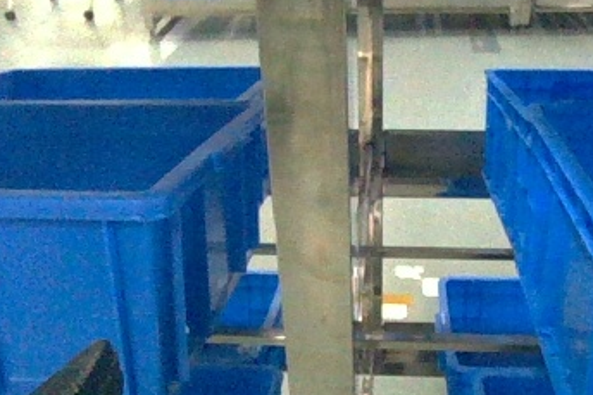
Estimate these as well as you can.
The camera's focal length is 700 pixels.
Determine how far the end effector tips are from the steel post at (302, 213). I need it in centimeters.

23.1

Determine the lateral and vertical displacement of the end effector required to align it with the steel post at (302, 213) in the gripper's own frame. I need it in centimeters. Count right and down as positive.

-3.1, 10.0

